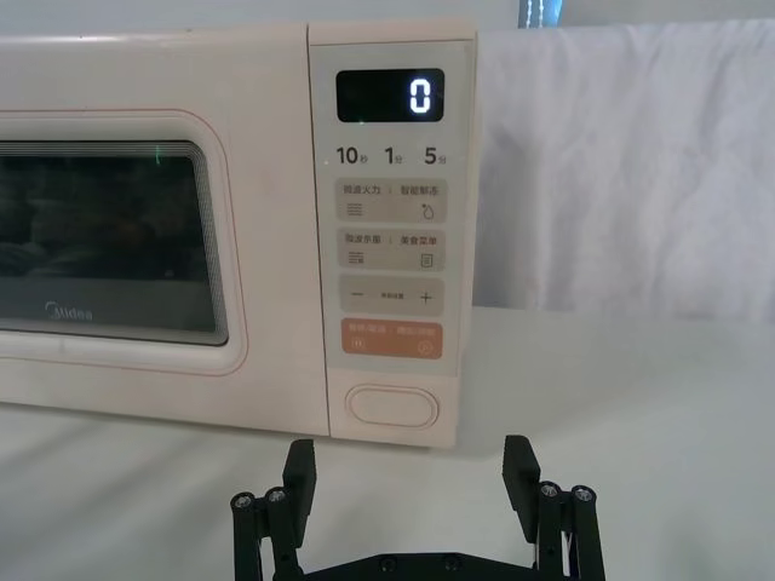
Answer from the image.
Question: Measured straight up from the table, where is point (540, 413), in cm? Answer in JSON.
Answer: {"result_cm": 0.0}

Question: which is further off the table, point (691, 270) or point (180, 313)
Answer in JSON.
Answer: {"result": "point (180, 313)"}

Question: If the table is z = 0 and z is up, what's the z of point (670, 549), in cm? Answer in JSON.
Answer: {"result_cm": 0.0}

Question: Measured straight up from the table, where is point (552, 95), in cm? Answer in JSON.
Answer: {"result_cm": 22.7}

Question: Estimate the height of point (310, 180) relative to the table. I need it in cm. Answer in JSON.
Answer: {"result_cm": 17.7}

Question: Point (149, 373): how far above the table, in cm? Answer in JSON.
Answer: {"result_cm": 4.8}

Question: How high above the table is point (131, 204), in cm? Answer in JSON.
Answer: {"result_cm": 16.0}

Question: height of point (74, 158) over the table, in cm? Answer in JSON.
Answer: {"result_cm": 18.5}

